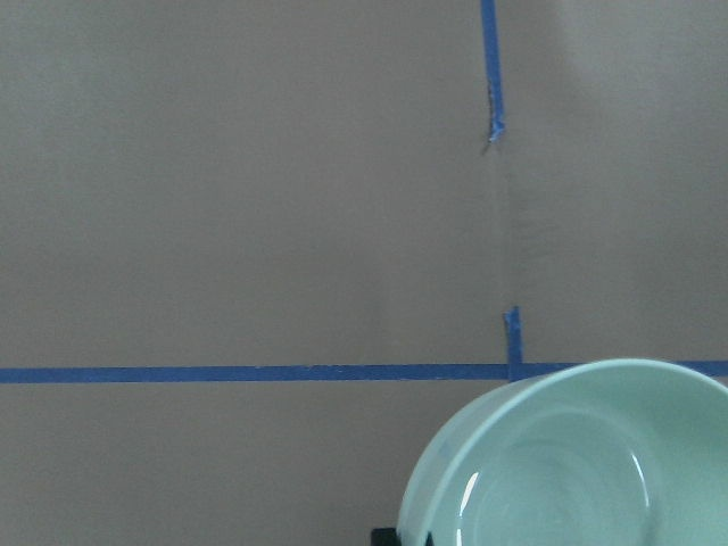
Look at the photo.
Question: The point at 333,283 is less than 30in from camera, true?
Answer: Yes.

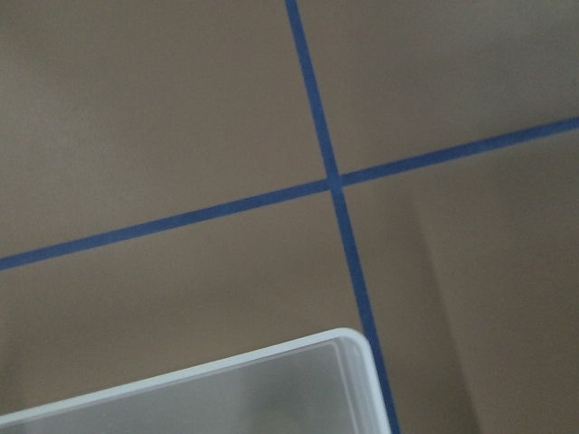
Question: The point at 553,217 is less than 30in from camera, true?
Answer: Yes.

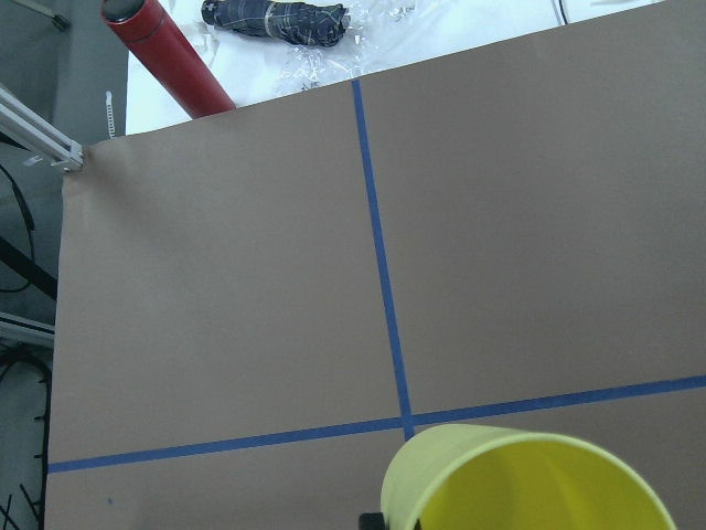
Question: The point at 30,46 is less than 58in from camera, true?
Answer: No.

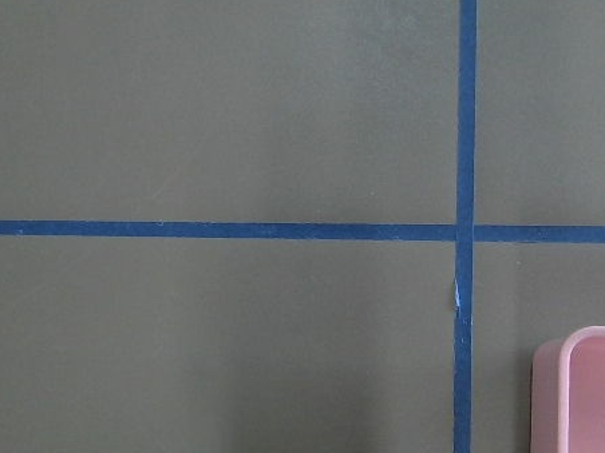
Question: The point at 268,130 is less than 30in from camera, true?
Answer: Yes.

